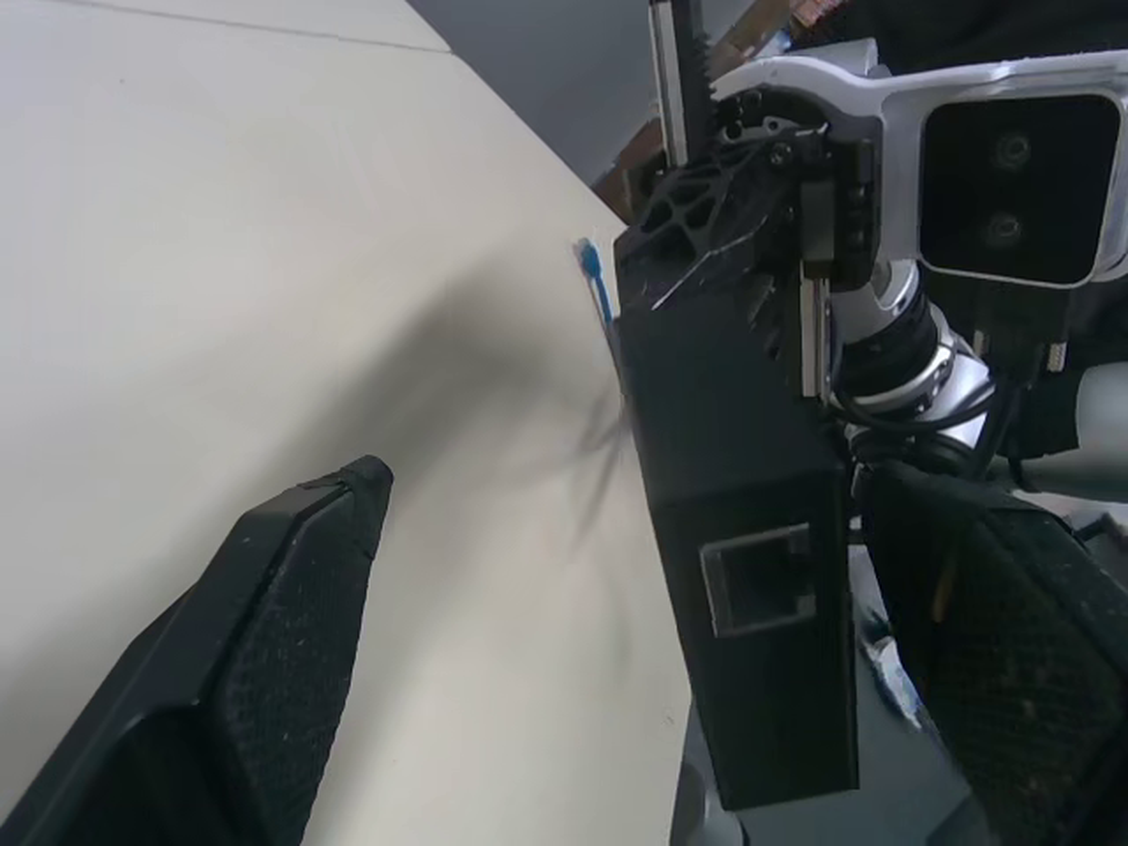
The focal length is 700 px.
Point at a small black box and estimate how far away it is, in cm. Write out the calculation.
Position in the image: (742, 474)
Edge pixels: (664, 567), (845, 527)
Span in the image = √((845 − 664)² + (567 − 527)²) = 185 px
Real span ≈ 2.0 cm
Depth = focal length × real span ÷ span in the image = 700 × 2.0 ÷ 185 = 7.6 cm
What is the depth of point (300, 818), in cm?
7.1
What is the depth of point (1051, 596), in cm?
6.1
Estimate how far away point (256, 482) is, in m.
0.205
